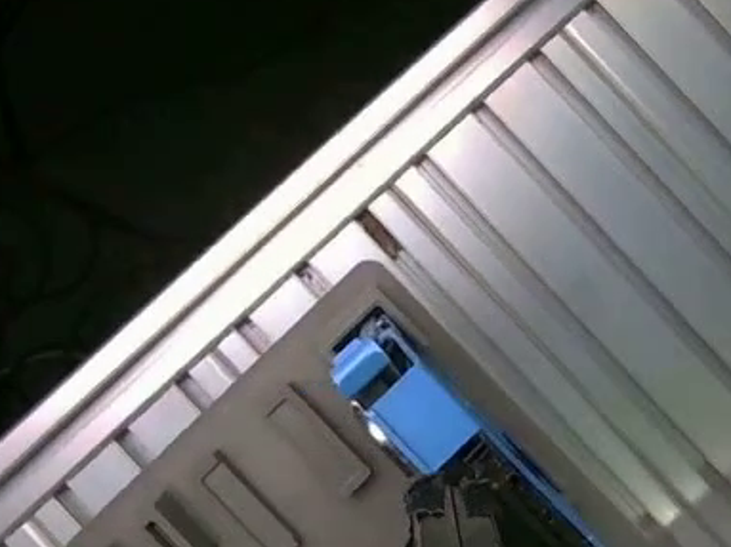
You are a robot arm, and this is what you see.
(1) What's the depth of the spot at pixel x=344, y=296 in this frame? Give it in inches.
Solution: Estimated at 14.4 in.
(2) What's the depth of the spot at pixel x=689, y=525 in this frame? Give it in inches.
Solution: Estimated at 14.7 in.
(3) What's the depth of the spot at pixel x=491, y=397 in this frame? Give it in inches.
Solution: Estimated at 14.5 in.
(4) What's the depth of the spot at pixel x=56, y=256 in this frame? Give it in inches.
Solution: Estimated at 47.7 in.
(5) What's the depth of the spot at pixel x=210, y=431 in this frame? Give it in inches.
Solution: Estimated at 14.5 in.
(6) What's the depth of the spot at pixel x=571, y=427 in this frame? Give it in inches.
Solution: Estimated at 14.7 in.
